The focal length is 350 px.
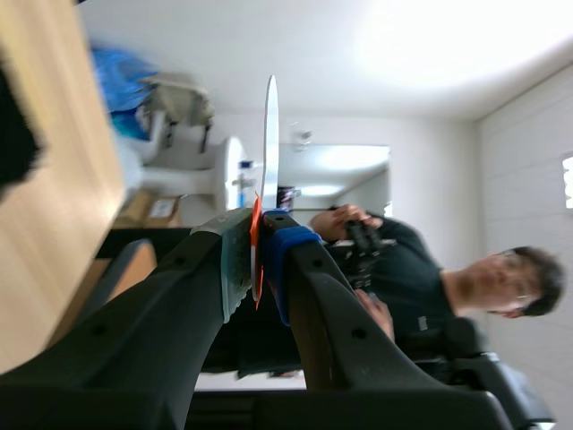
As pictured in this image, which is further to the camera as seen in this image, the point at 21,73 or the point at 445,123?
the point at 445,123

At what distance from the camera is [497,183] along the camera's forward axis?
2.32 m

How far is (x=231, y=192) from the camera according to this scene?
2.29 metres

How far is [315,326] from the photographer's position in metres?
0.07

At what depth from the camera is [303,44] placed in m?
1.69

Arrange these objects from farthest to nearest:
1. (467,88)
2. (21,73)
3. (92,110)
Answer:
(467,88), (92,110), (21,73)

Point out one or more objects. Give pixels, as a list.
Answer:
- thin white disc (270, 134)

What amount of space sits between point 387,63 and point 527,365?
1.90m

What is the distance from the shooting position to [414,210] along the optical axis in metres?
2.53

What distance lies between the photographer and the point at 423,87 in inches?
81.24

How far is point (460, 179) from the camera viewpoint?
2.52 metres

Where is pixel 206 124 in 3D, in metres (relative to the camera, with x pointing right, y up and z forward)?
(-0.576, 0.591, 2.351)

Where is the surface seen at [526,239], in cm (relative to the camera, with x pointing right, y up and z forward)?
(138.0, -15.7, 203.7)

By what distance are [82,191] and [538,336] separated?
91.68 inches

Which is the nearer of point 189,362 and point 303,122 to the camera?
point 189,362

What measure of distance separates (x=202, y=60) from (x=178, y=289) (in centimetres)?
201.0

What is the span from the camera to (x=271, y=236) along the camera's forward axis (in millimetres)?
109

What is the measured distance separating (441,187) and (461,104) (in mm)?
588
